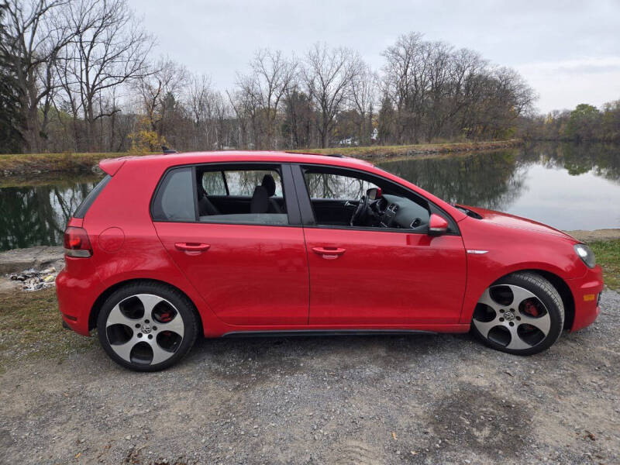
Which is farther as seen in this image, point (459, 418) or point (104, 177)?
point (104, 177)

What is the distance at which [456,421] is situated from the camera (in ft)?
7.99

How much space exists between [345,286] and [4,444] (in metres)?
2.38

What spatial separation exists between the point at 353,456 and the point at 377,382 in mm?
739

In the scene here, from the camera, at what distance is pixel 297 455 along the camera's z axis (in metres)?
2.18

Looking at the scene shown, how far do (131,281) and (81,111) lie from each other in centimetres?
4515

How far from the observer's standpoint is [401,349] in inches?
130

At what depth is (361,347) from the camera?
333cm

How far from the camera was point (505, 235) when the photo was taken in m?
3.02

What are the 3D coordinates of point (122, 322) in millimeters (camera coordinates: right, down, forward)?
(-1432, 682, 2871)

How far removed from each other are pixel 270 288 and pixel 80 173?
30.2 meters

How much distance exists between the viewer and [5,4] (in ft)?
104

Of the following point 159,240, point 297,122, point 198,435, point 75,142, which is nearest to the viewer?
point 198,435

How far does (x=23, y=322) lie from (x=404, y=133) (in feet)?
198

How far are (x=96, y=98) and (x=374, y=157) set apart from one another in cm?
3015

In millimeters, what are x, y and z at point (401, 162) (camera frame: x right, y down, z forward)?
(9205, -7090, 38094)

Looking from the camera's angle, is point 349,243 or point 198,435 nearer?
point 198,435

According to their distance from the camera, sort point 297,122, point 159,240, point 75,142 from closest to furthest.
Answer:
point 159,240, point 75,142, point 297,122

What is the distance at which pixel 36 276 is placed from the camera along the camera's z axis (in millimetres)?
6383

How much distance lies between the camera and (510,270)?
3002 mm

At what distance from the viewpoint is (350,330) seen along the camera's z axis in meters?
3.05

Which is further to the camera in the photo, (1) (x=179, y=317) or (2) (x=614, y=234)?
(2) (x=614, y=234)

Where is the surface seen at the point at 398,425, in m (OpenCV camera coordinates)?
(0.57, 1.23, 2.41)
